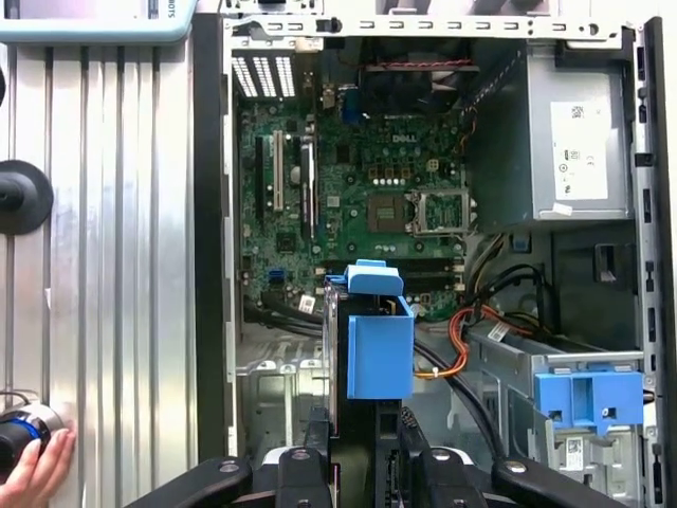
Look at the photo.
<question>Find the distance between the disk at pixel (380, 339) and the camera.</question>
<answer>around 12.6 centimeters</answer>
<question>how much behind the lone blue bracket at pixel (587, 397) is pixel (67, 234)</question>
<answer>around 14.7 centimeters</answer>
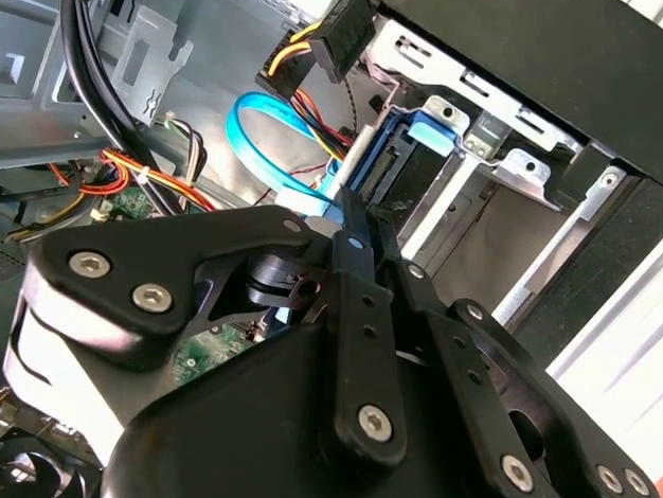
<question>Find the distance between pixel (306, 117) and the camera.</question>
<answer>around 19.3 centimeters</answer>
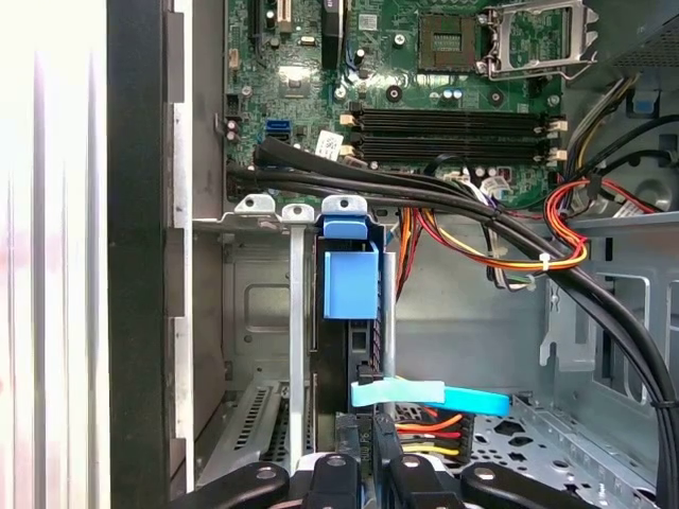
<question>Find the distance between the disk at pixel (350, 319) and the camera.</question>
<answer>around 16.8 centimeters</answer>
